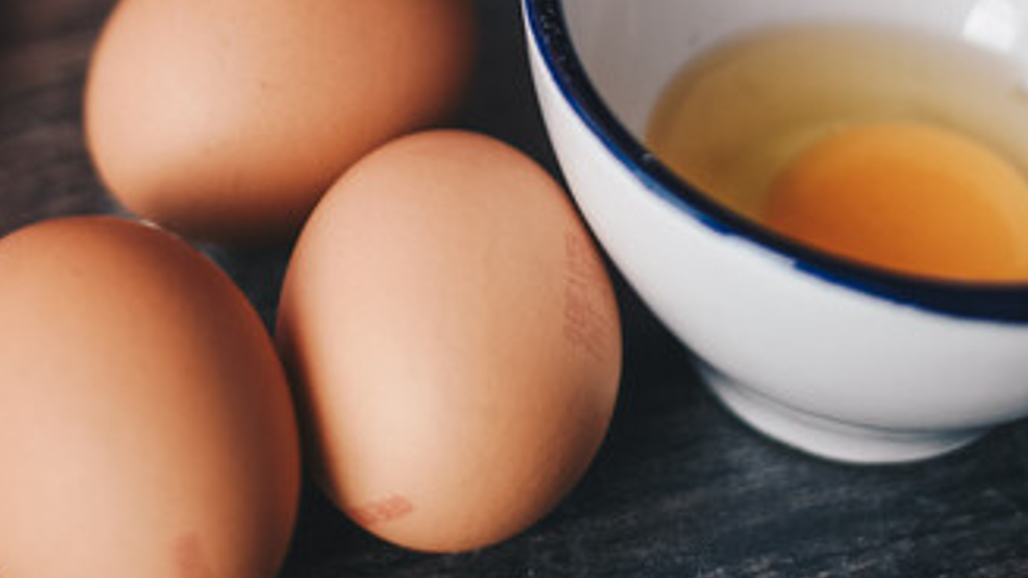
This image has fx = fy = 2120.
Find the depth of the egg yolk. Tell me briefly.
302 mm from the camera.

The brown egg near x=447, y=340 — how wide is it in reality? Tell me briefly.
I'd put it at 42 mm.

